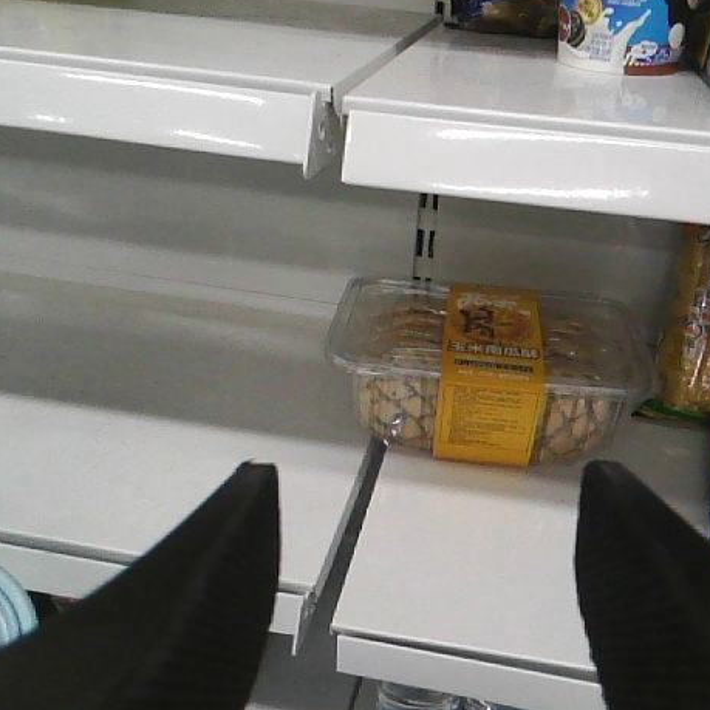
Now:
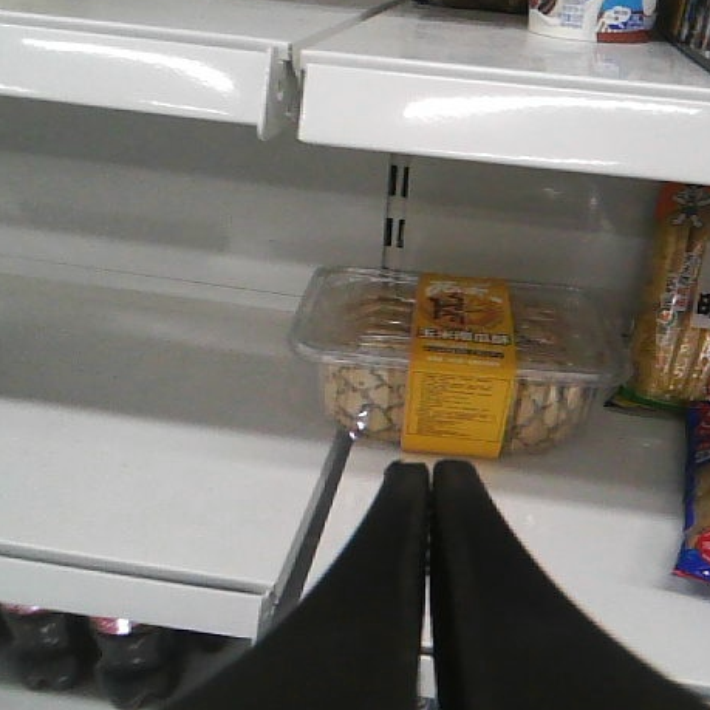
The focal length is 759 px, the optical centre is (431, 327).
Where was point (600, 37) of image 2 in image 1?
[628, 70]
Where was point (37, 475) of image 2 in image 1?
[88, 478]
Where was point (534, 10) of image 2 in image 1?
[563, 42]
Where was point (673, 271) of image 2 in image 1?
[701, 285]
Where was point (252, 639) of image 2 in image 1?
[294, 636]
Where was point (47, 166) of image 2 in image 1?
[94, 177]
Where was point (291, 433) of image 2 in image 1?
[326, 440]
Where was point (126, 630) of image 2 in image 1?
hidden
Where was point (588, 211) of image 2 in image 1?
[616, 224]
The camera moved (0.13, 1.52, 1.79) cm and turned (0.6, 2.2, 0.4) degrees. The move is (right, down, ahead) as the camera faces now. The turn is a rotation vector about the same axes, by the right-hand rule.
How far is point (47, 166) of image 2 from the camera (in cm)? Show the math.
In image 1: (94, 177)
Lens distortion: small
Without the rotation = (94, 177) rotated by (-0.6, -2.2, -0.4) degrees = (58, 185)
Shift in y = 185 − 166 = 19 px
Pixels from centre = 185 − 327 = -142 px
Depth = (focal length × move down − pixels from centre × move ahead) / shift = (759 × 1.52 − (-142) × 1.79) / 19 = (1153.68 − (-254.18)) / 19 = 1407.86 / 19 = 74.1 cm
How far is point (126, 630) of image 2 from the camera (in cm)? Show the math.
In image 1: hidden, so can't triangulate
Estimated depth ≈ 65.1 cm
